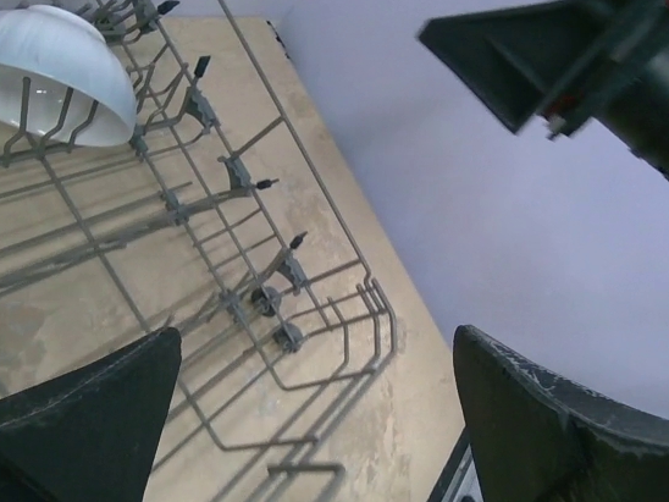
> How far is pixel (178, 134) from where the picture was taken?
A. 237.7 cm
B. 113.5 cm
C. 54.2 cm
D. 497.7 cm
C
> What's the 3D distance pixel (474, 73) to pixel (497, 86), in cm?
1.4 cm
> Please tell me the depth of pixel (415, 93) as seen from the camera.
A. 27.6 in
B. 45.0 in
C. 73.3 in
A
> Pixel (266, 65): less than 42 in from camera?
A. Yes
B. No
A
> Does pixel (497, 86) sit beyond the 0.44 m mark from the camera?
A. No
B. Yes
A
